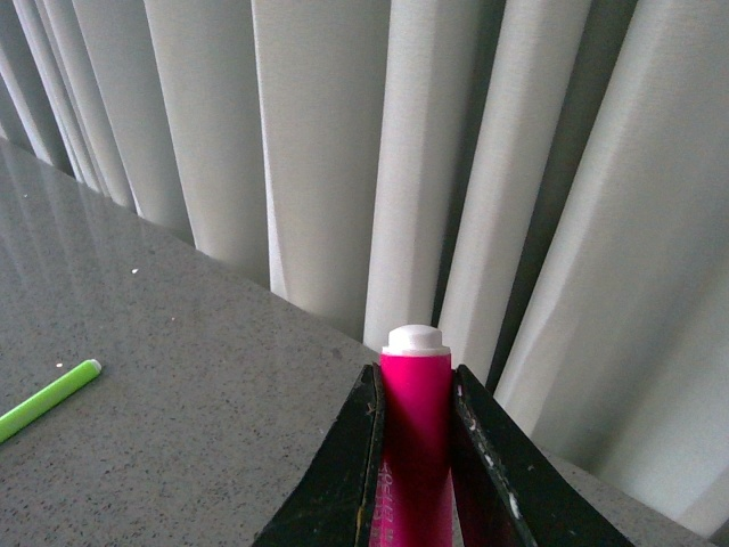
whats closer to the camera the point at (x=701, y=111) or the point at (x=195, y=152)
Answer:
The point at (x=701, y=111)
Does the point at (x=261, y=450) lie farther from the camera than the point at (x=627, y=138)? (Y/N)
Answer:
Y
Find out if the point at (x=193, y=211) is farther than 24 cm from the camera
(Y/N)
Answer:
Y
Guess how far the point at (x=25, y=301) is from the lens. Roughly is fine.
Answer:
48 cm
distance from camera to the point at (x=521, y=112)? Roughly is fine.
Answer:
24 cm
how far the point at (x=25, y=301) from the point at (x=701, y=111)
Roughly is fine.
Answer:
59 cm
